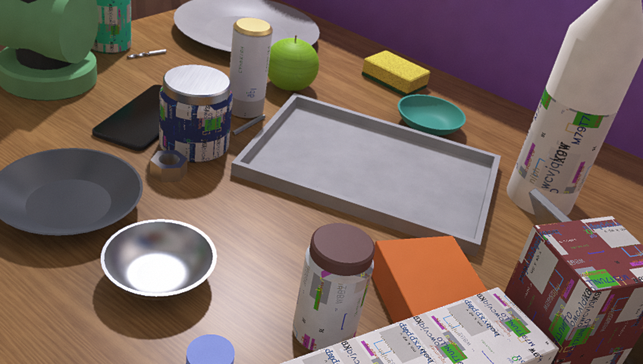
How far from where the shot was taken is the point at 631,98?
100.5cm

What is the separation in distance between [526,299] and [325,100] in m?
0.597

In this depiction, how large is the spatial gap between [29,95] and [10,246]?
29.6cm

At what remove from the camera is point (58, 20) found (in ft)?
2.765

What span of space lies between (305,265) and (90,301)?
21.6 centimetres

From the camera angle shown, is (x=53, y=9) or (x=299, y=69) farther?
(x=299, y=69)

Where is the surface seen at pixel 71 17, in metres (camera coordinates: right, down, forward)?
(-0.327, -0.216, 0.866)

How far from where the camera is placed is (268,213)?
30.64 inches

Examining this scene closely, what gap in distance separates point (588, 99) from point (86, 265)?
22.80 inches

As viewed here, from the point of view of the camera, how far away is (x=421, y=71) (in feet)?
3.587

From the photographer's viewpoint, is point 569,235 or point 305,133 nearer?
point 569,235

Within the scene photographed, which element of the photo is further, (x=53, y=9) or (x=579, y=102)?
(x=53, y=9)

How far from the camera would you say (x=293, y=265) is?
713 mm

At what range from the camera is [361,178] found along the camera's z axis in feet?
2.827

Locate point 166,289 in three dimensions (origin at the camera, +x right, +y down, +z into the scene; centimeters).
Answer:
(-15.3, 10.6, 65.1)

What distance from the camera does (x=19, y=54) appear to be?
2.944ft

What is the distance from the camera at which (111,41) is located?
3.365 ft

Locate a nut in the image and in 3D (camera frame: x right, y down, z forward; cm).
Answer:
(168, 166), at (-18.2, -1.9, 78.9)
